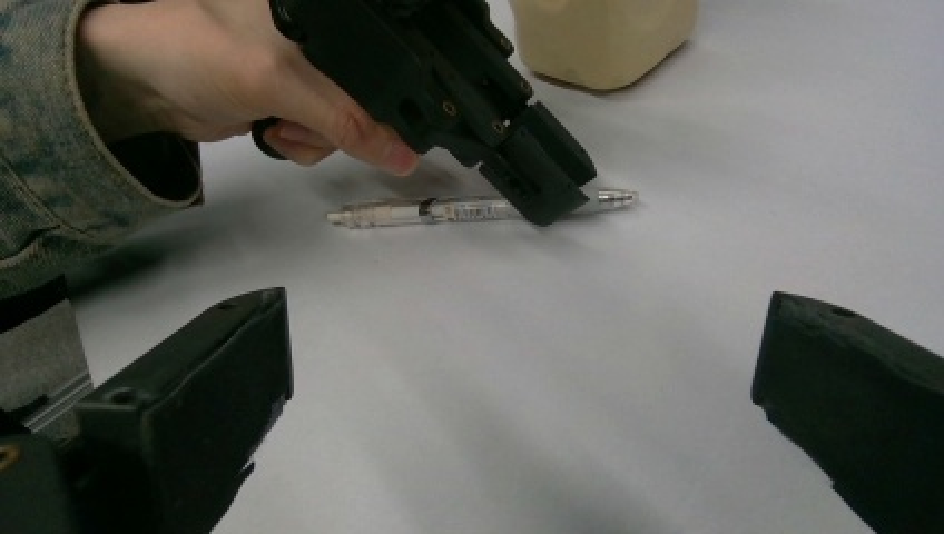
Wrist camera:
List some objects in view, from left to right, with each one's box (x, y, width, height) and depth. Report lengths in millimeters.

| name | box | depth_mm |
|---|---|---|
| clear plastic pen | [327, 189, 312, 40] | 221 |
| beige container | [510, 0, 187, 89] | 242 |

